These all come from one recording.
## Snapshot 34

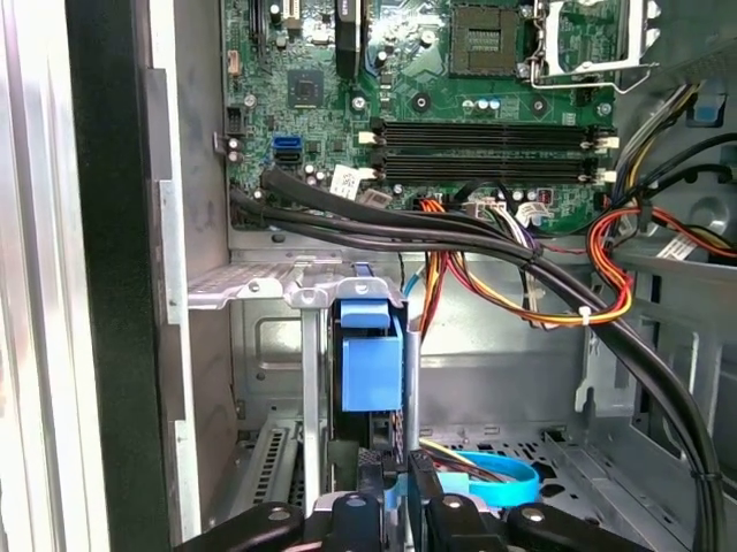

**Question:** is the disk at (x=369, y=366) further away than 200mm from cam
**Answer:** Nope

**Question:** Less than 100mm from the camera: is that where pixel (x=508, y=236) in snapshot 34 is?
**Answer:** Nope

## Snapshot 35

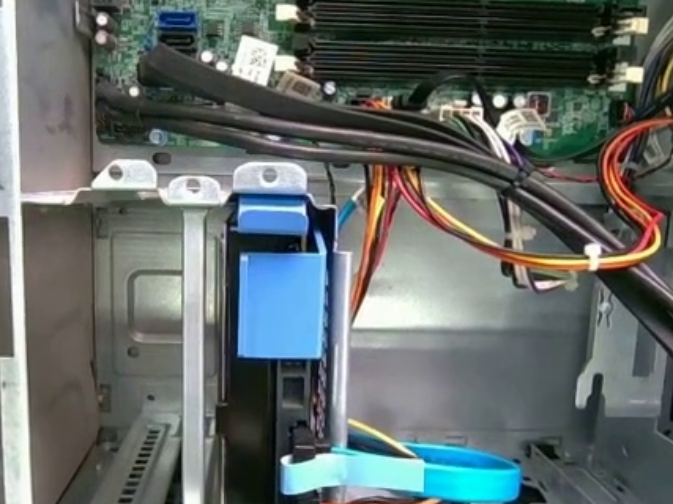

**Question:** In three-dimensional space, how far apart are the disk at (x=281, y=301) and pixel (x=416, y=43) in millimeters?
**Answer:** 175

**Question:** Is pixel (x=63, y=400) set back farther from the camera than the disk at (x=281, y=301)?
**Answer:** Yep

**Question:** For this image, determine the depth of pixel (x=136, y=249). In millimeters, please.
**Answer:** 296

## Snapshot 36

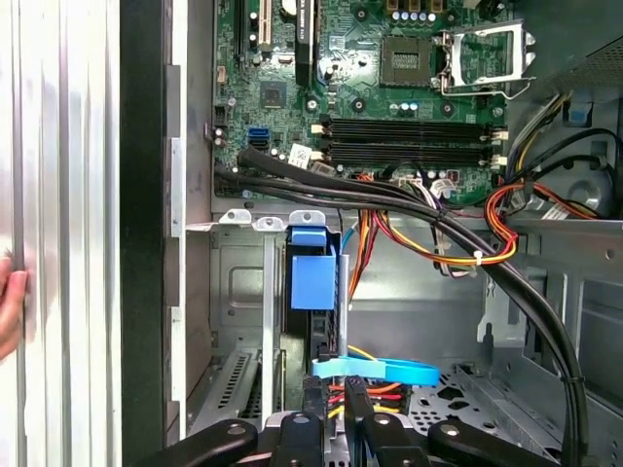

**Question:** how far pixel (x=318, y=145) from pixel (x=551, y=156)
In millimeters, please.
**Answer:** 207

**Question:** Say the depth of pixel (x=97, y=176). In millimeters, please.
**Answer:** 334

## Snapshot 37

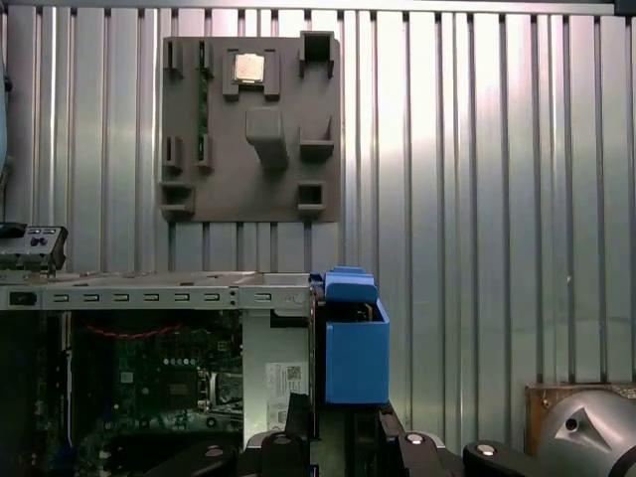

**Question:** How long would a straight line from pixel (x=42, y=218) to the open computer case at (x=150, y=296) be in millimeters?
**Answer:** 267

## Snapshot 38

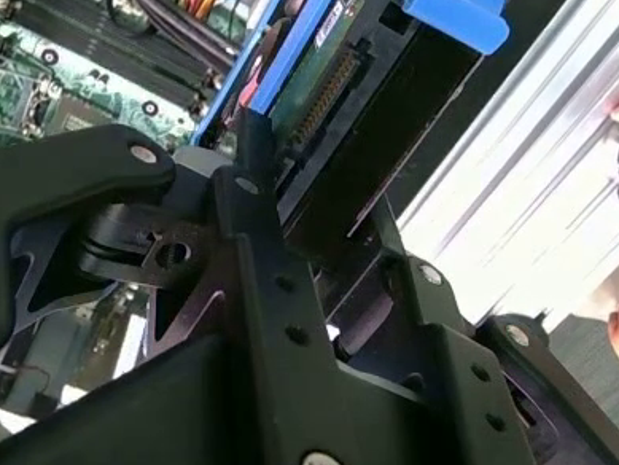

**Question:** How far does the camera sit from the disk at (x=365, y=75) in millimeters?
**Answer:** 125

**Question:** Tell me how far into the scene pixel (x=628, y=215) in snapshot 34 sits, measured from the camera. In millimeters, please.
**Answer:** 278

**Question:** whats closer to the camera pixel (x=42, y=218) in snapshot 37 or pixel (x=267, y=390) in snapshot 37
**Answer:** pixel (x=267, y=390) in snapshot 37

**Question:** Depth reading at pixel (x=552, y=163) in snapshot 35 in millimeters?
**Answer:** 302

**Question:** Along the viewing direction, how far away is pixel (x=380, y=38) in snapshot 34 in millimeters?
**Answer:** 276

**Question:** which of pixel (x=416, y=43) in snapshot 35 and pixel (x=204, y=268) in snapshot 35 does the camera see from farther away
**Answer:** pixel (x=416, y=43) in snapshot 35

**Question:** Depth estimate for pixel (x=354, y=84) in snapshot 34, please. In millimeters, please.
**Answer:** 279

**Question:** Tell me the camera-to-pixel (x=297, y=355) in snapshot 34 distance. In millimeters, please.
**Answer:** 314

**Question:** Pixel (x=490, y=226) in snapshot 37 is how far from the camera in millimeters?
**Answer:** 467

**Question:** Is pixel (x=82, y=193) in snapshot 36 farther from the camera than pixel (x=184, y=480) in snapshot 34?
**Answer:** Yep

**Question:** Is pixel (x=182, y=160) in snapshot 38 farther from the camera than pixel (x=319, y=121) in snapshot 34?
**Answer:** Nope

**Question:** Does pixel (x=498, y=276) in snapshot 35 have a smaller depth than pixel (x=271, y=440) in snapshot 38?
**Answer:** Nope

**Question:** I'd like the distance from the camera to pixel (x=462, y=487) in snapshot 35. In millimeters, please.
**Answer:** 156

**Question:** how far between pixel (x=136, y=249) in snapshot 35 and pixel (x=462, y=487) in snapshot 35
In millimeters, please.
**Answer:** 199

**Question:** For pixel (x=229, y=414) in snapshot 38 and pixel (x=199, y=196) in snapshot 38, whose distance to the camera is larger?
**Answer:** pixel (x=199, y=196) in snapshot 38

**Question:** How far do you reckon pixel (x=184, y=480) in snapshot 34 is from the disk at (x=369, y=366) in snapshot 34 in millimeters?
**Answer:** 72

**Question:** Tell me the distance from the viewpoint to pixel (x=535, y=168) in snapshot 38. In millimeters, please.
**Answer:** 491

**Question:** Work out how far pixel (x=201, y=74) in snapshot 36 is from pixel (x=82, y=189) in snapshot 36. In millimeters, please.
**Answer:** 151

